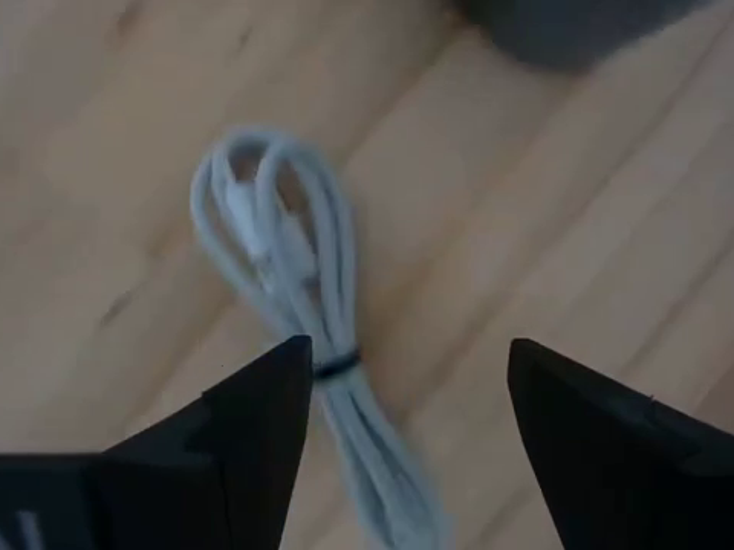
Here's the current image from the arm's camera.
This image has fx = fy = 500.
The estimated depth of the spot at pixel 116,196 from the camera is 127 mm.
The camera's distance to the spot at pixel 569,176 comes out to 132 mm.
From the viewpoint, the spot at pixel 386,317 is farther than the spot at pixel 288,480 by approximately 44 mm.
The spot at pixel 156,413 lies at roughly 129 mm from the camera.
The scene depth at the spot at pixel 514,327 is 132 mm.
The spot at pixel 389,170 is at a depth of 130 mm.
